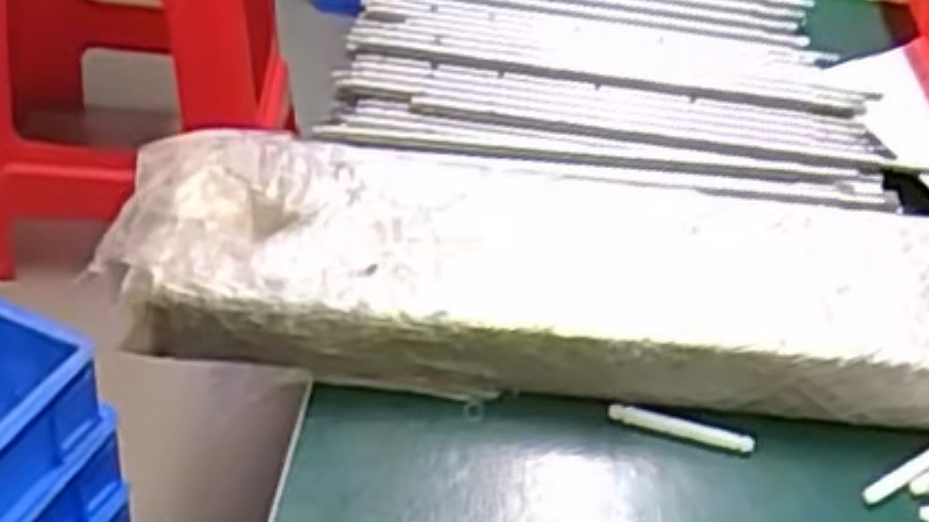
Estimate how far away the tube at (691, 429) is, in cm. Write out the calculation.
Edge pixels: (607, 410), (755, 448)
Physical span ≈ 6.2 cm
Apparent span = √((755 − 607)² + (448 − 410)²) = 153 px
Focal length ≈ 1240 px
Depth = focal length × physical span ÷ apparent span = 1240 × 6.2 ÷ 153 = 50.2 cm
